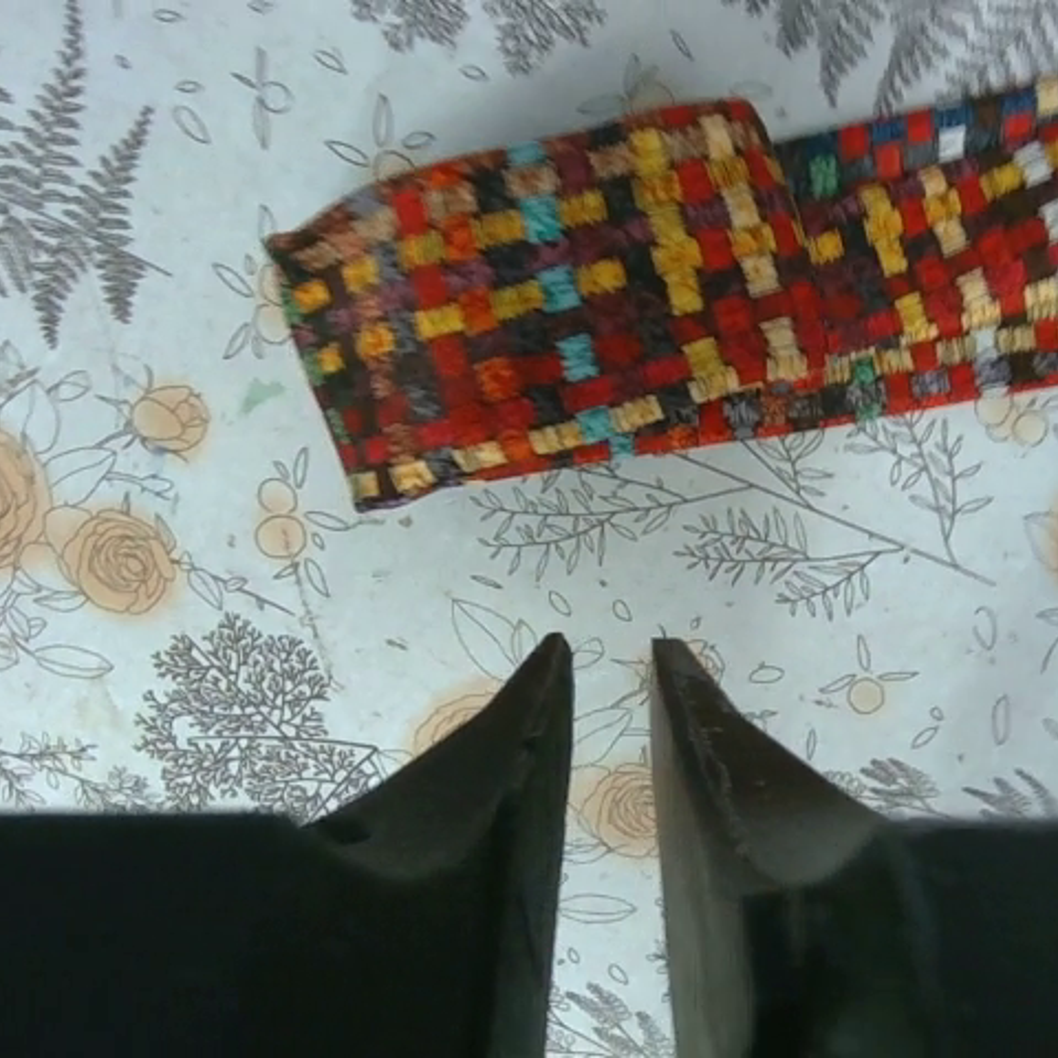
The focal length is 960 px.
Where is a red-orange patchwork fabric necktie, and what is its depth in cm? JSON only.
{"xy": [651, 285], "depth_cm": 17.0}
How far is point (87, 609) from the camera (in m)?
0.24
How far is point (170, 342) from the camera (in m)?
0.23
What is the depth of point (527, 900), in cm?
7.6
